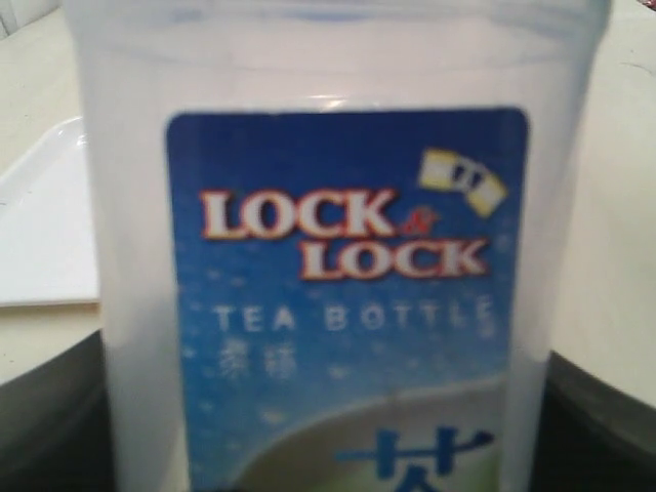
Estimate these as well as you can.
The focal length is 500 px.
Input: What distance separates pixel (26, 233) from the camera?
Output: I'd estimate 10.6 in.
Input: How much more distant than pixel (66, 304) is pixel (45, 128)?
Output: Roughly 6.3 in farther from the camera.
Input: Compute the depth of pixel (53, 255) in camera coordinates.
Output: 9.8 in, roughly.
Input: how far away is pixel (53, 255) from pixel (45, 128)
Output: It's about 6.9 in.
